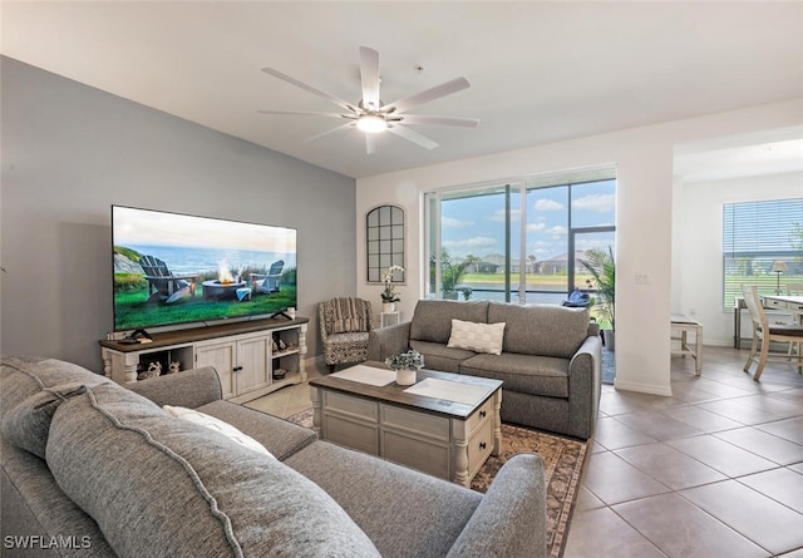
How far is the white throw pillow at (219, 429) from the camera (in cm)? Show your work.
Endpoints: (162, 408), (274, 456)
Physical size: about 43.7 cm
Size in pixels = sqrt((274 - 162)^2 + (456 - 408)^2) = 122 px
Focal length: about 340 px
Distance = focal length * physical size / size in pixels = 340 * 43.7 / 122 = 121.8 cm
